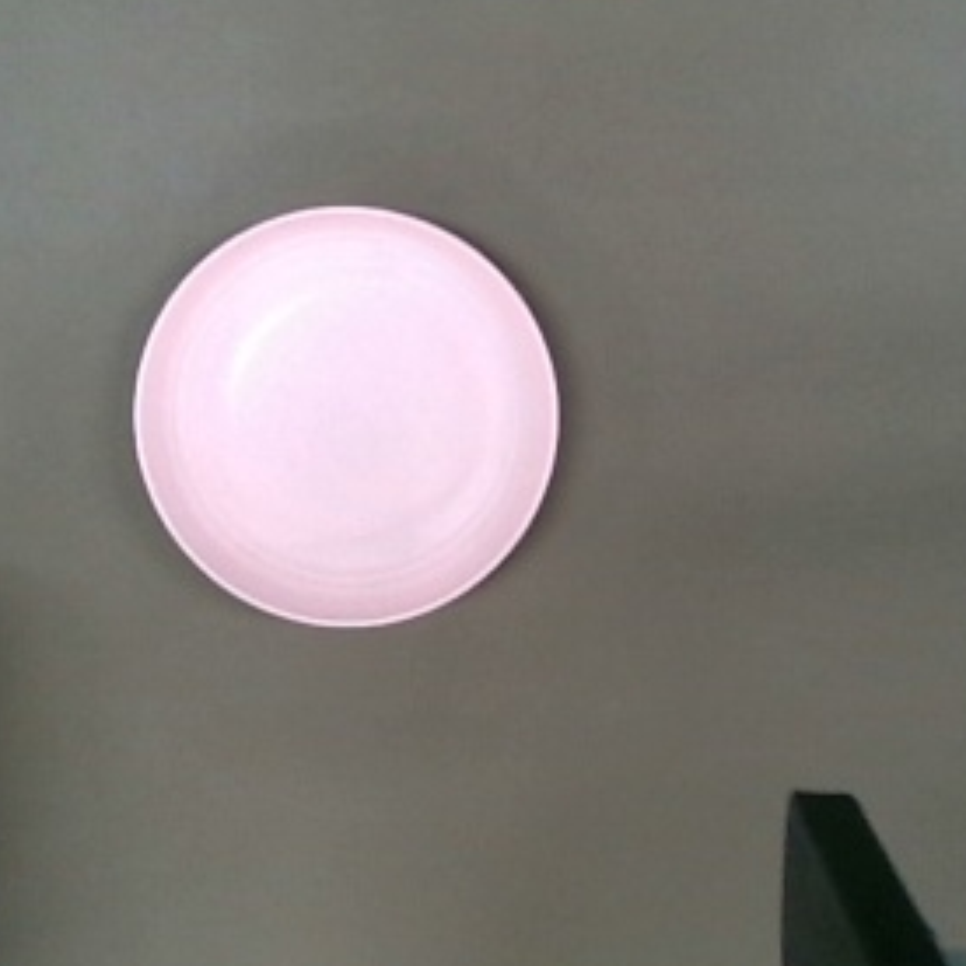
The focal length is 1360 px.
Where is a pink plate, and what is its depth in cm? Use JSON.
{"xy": [348, 411], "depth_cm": 65.7}
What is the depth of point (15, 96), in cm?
64.3
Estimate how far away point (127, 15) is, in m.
0.640
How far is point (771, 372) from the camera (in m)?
0.659
